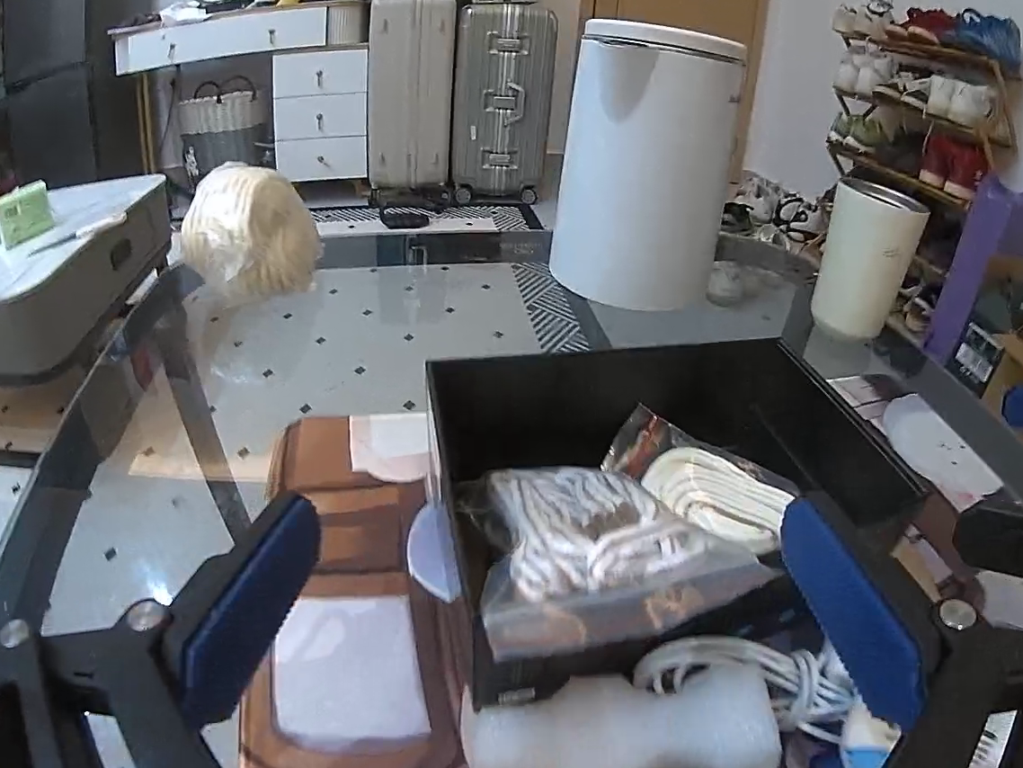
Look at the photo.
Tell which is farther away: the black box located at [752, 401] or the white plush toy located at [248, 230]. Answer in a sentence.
Between the black box located at [752, 401] and the white plush toy located at [248, 230], the object deeper in the scene is the white plush toy.
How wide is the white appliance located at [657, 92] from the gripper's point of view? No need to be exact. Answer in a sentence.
The physical width of the white appliance located at [657, 92] comes out to 5 inches.
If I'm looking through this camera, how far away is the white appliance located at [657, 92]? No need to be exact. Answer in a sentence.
From the lens, the white appliance located at [657, 92] is about 14 inches away.
